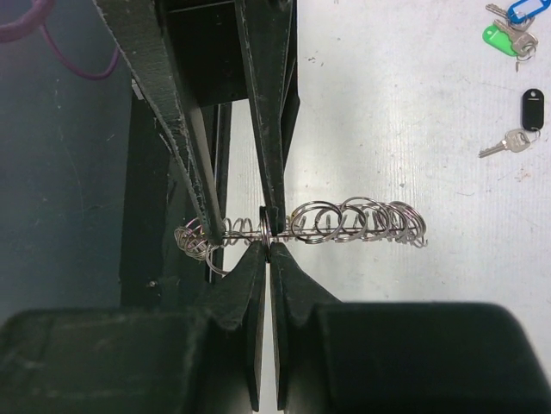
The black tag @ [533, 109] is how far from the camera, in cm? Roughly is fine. ~37 centimeters
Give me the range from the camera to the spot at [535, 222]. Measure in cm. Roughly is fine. ~37 centimeters
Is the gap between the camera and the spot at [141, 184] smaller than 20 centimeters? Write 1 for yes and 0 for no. 0
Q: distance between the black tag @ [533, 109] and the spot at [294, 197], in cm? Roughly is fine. ~29 centimeters
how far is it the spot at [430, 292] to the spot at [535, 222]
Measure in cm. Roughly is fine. ~13 centimeters
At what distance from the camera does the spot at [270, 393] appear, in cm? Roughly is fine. ~42 centimeters
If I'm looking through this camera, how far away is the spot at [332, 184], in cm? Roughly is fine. ~42 centimeters
